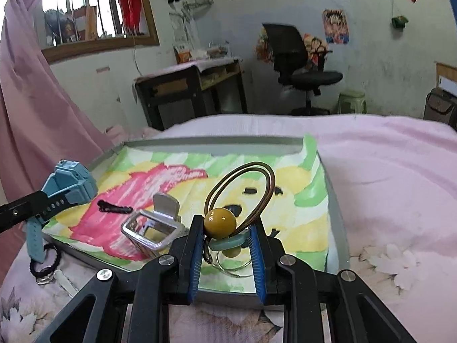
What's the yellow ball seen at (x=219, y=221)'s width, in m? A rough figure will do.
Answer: about 0.02m
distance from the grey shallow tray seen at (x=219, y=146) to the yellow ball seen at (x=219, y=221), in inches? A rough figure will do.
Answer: about 10in
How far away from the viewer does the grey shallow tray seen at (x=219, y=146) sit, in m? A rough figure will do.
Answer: about 0.34m
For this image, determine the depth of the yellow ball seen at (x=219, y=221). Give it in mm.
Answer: about 108mm
